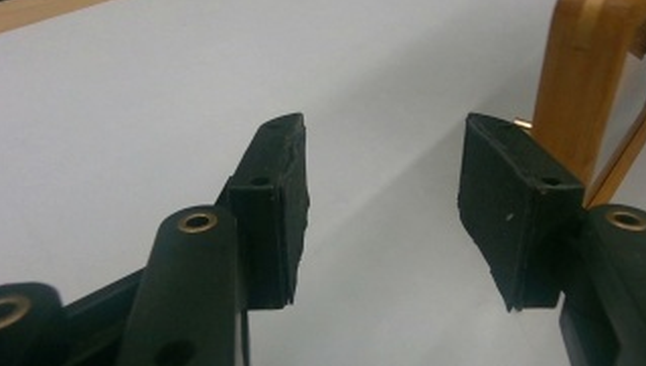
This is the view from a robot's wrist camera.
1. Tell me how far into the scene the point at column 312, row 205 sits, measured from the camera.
Depth: 21.5 centimeters.
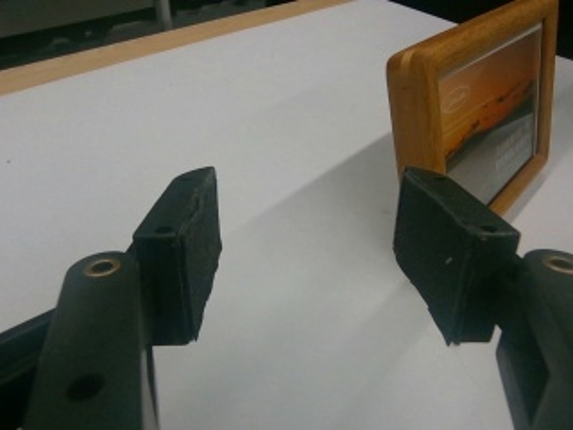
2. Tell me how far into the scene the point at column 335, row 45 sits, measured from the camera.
Depth: 46.9 centimeters.
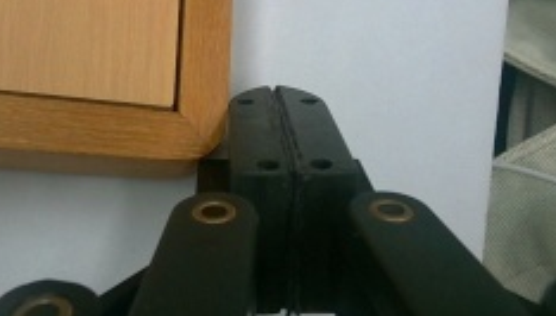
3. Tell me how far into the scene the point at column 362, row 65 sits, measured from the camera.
Depth: 12.6 centimeters.
